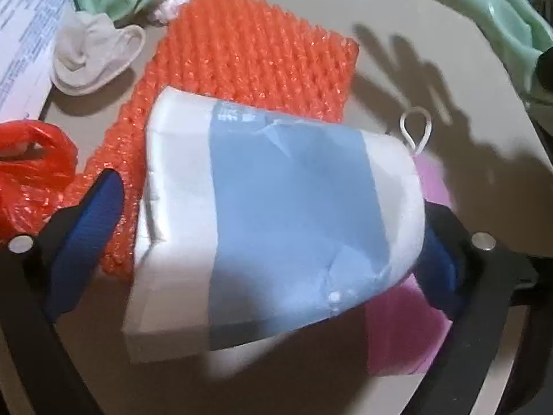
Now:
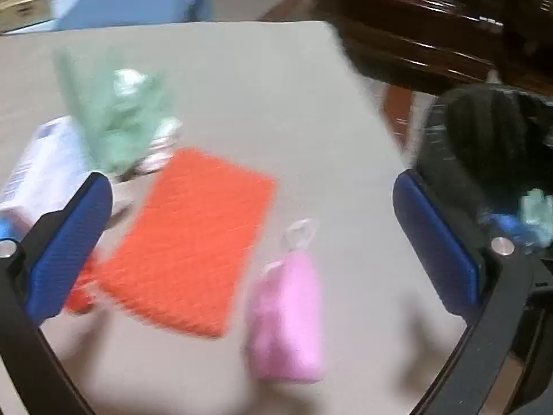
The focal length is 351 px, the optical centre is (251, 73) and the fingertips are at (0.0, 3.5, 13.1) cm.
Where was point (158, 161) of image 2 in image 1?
[179, 6]
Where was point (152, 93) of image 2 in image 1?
out of view
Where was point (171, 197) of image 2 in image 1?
[203, 50]
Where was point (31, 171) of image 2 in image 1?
out of view
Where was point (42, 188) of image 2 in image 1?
out of view
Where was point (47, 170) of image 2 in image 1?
[0, 7]
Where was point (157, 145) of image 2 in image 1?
out of view
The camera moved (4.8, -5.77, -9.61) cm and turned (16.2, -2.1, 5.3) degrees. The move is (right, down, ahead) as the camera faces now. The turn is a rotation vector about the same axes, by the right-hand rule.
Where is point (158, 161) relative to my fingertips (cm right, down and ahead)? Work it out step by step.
Same point in image 1: (179, 6)
Lens distortion: too large to triangulate
Depth: about 30.2 cm
Right of the camera: about -8.4 cm
Down from the camera: about 8.0 cm
From the fingertips = (right, down, depth) - fingertips = (-8.4, 8.0, 30.2) - (0.0, 3.5, 13.1) = (-8.4, 4.5, 17.1) cm
If I closed now, would that point be between the fingertips? no
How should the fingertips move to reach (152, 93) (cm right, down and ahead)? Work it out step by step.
Same point in image 1: out of view, so can't triangulate
Depth: about 31.8 cm
Right of the camera: about -9.3 cm
Down from the camera: about 2.0 cm
From the fingertips = (right, down, depth) - fingertips = (-9.3, 2.0, 31.8) - (0.0, 3.5, 13.1) = (-9.3, -1.5, 18.7) cm
If I closed now, would that point be between the fingertips? no
